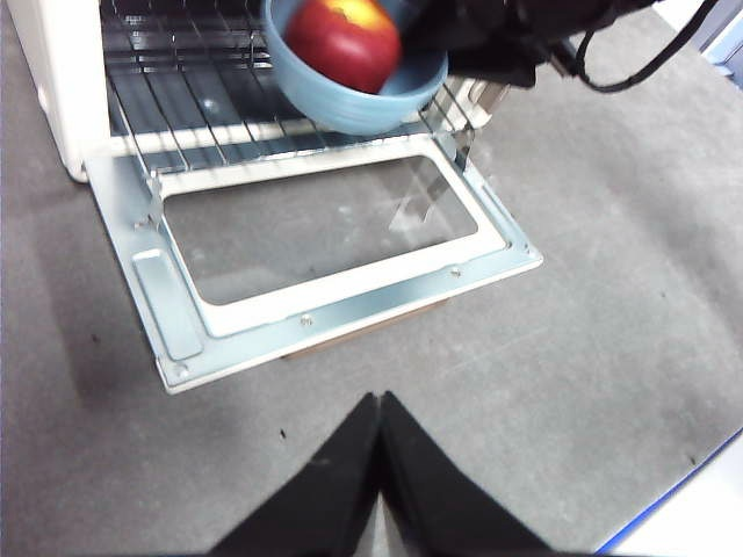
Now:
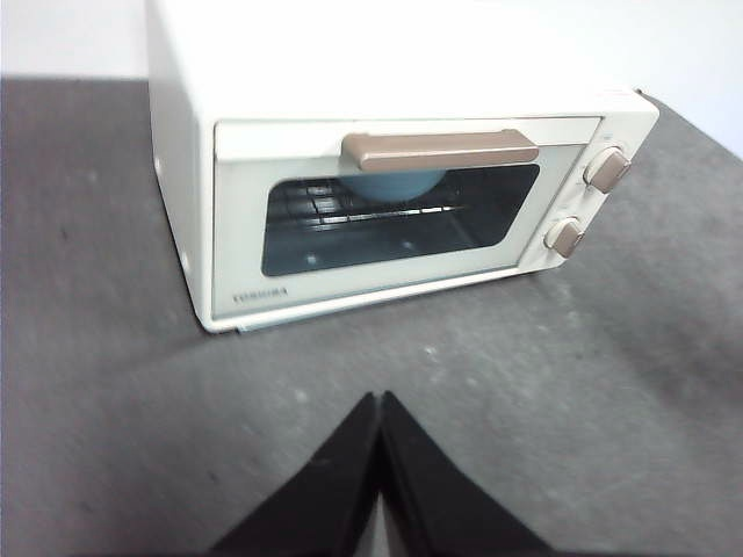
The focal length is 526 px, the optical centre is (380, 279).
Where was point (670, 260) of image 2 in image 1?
[593, 125]
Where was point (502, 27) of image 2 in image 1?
out of view
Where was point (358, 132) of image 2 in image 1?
out of view
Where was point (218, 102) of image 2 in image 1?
out of view
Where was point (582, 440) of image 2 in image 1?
[493, 298]
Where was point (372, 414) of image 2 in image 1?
on the gripper
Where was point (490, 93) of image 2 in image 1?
out of view
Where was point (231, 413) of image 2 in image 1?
[116, 274]
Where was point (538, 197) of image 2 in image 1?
hidden
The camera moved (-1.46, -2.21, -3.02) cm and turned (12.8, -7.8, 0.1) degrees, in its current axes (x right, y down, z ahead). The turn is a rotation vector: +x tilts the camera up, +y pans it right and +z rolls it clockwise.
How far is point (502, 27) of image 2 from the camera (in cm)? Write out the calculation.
Match in image 1: out of view, so can't triangulate
Depth by eye ≈ 48.3 cm
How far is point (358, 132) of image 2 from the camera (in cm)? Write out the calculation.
Match in image 1: out of view, so can't triangulate
Depth by eye ≈ 31.6 cm
